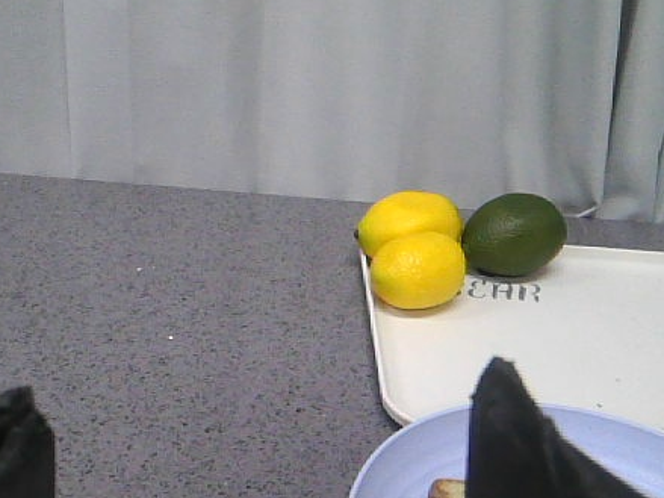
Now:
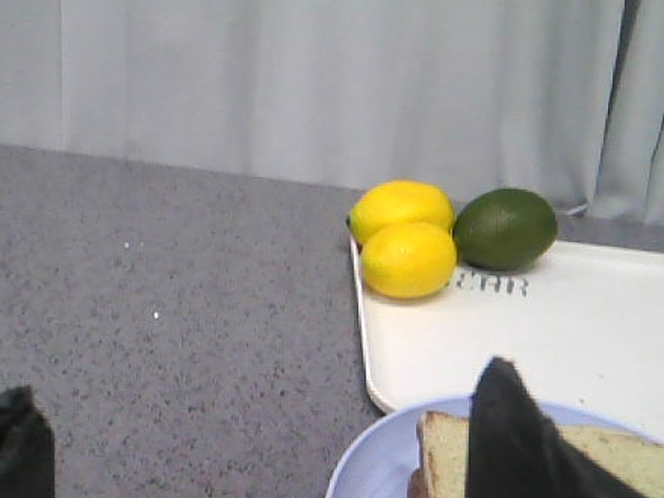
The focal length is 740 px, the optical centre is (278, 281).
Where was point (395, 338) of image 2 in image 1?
[409, 350]
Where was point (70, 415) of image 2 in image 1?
[89, 442]
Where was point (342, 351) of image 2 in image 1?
[356, 366]
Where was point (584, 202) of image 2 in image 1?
[593, 204]
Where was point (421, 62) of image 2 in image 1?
[422, 73]
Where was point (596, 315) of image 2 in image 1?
[610, 317]
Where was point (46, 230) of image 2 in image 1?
[59, 258]
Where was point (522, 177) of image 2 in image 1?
[529, 182]
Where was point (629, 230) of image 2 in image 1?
[640, 231]
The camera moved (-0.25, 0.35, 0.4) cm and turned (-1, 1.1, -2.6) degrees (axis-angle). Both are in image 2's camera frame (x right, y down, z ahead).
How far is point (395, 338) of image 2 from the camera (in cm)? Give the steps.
Match in image 1: (409, 350)
Lens distortion: small
Corrected for the turn = (409, 350) rotated by (1, -1.1, 2.6) degrees = (391, 342)
Shift in x = 391 − 395 = -4 px, too small to triangulate
Depth ≈ 50.6 cm
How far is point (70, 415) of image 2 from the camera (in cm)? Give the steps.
Match in image 1: (89, 442)
Lens distortion: small
Corrected for the turn = (89, 442) rotated by (1, -1.1, 2.6) degrees = (68, 420)
Shift in y = 420 − 415 = 5 px, too small to triangulate
Depth ≈ 40.6 cm
